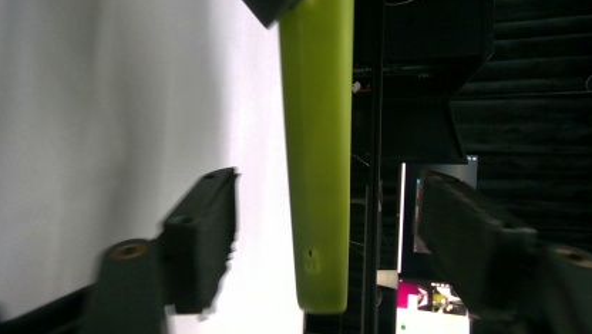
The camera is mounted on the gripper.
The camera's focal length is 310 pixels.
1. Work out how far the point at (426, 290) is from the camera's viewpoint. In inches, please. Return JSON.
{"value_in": 56.6}
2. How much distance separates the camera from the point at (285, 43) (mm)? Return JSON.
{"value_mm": 68}
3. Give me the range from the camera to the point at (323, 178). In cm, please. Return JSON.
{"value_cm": 7.2}
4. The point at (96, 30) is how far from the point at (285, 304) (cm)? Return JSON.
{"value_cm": 32.1}
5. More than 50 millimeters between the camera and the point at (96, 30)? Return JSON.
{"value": true}
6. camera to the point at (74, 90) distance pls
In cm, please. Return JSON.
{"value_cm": 10.5}
